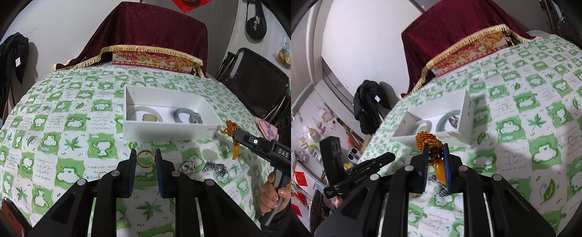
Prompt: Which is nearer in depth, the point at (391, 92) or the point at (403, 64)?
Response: the point at (403, 64)

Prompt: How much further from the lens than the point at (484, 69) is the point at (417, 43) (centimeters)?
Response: approx. 14.1 centimeters

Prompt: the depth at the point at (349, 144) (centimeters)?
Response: approx. 206.5 centimeters

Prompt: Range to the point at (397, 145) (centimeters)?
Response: approx. 30.6 centimeters

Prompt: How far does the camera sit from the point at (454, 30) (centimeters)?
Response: approx. 34.4 centimeters

